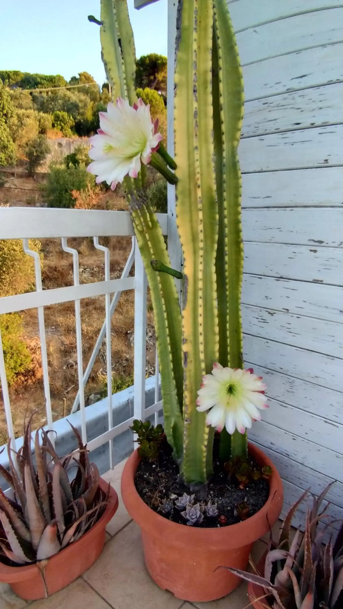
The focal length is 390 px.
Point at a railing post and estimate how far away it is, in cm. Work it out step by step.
Pixel: (139, 334)
Edge pixels: (136, 239), (139, 418)
Apparent span = sqrt((139 - 136)**2 + (418 - 239)**2) = 179 px
Real span ~ 59.5 cm
Distance from the camera = focal length * real span / apparent span = 390 * 59.5 / 179 = 129.6 cm
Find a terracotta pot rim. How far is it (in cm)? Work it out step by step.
Pixel: (207, 533)
Edge pixels: (126, 506), (277, 515)
Apparent span = sqrt((277 - 126)**2 + (515 - 506)**2) = 151 px
Real span ~ 35.2 cm
Distance from the camera = focal length * real span / apparent span = 390 * 35.2 / 151 = 90.9 cm
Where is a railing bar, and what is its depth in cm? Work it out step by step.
Pixel: (108, 350)
Edge pixels: (97, 237), (111, 469)
Apparent span = sqrt((111 - 97)**2 + (469 - 237)**2) = 232 px
Real span ~ 75.2 cm
Distance from the camera = focal length * real span / apparent span = 390 * 75.2 / 232 = 126.4 cm
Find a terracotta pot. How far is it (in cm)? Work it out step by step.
Pixel: (198, 546)
Edge pixels: (143, 546), (275, 522)
Apparent span = sqrt((275 - 143)**2 + (546 - 522)**2) = 134 px
Real span ~ 31.8 cm
Distance from the camera = focal length * real span / apparent span = 390 * 31.8 / 134 = 92.6 cm
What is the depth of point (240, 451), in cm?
107.7
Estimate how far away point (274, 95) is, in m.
1.00
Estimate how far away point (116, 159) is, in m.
0.80
